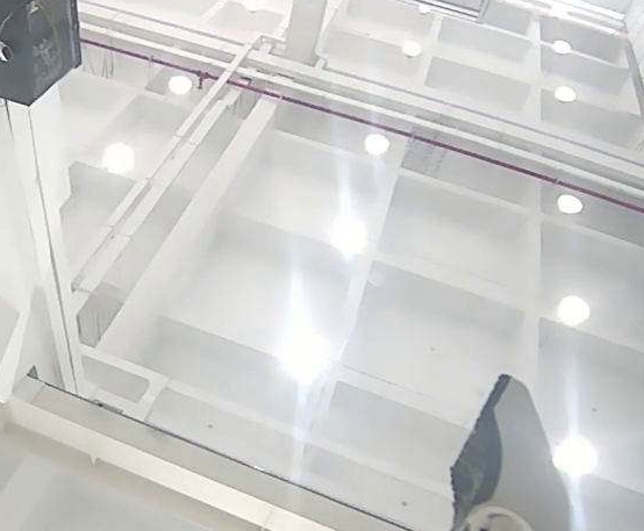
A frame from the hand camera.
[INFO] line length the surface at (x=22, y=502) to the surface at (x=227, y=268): 2.08 meters
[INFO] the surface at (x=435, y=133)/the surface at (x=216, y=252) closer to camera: the surface at (x=216, y=252)
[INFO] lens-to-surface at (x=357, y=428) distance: 3.35 meters
